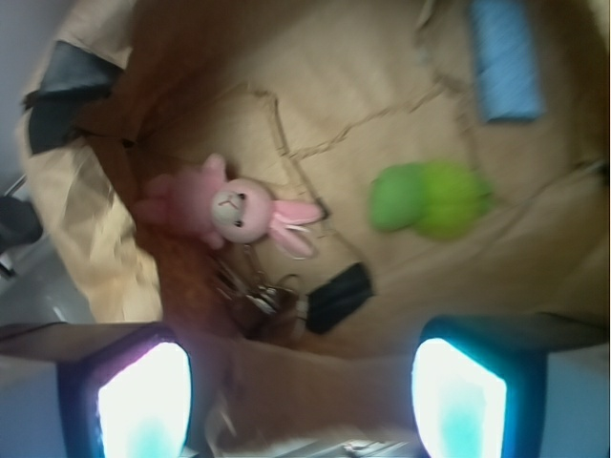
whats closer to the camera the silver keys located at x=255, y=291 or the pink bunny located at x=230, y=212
the pink bunny
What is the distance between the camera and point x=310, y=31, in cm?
18.5 centimetres
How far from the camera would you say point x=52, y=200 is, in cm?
10.5 centimetres
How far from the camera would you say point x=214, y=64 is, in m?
0.190 metres
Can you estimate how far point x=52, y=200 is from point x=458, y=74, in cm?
21.5 centimetres
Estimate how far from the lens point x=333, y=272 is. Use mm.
206 millimetres
